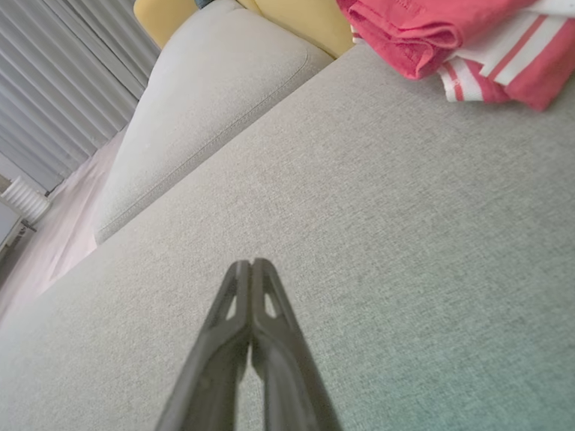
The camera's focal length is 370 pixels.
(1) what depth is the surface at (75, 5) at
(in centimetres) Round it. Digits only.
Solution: 314
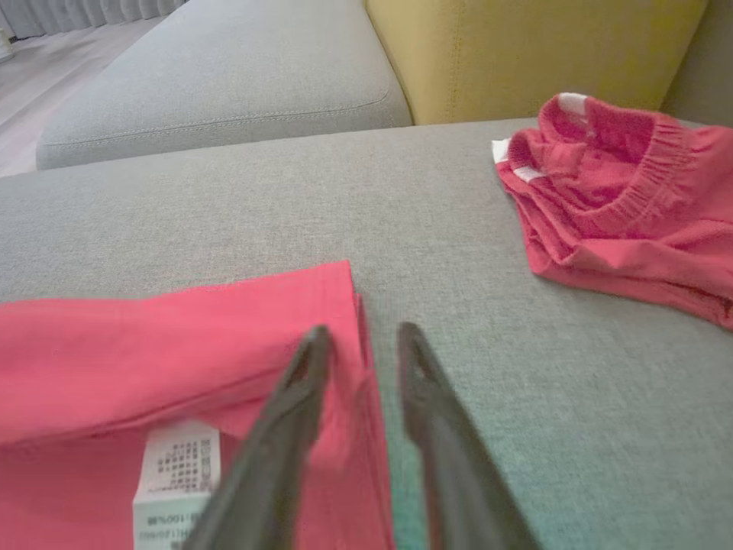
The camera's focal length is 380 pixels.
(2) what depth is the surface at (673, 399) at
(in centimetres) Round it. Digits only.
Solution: 15
